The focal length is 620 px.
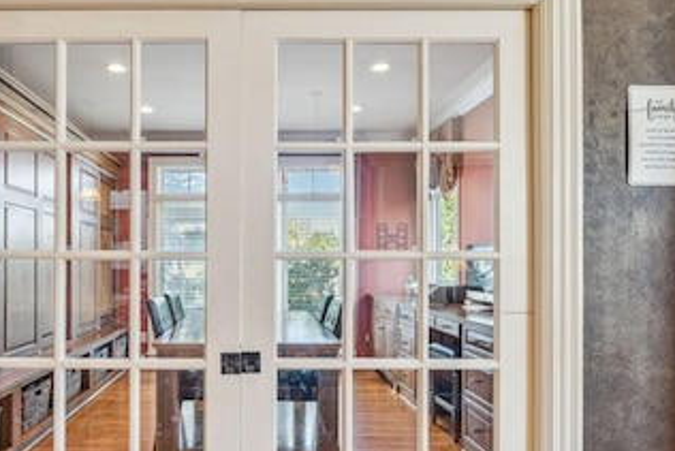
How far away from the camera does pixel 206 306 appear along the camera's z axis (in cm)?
187

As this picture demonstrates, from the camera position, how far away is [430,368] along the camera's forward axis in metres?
1.93

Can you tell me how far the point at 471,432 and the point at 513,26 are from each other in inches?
50.1

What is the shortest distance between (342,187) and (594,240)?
30.2 inches

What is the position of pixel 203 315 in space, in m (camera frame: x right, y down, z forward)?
(-0.42, 0.28, 1.87)

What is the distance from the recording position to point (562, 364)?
1.93 metres

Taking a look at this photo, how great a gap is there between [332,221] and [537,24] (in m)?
0.86

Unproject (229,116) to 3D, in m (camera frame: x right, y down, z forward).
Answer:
(-0.34, -0.33, 1.91)

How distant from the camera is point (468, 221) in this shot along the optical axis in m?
2.01

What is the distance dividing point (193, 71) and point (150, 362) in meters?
0.92

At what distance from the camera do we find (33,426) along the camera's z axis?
182cm

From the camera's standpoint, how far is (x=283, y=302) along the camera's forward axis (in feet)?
6.30

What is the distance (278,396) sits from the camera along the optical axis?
1.99 meters

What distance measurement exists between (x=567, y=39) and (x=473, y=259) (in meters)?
0.70

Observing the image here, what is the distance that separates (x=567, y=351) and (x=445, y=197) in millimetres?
580

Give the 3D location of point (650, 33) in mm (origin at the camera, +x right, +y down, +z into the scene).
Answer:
(914, -566, 2038)

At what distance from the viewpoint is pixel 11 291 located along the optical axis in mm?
1818

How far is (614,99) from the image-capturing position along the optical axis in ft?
6.59
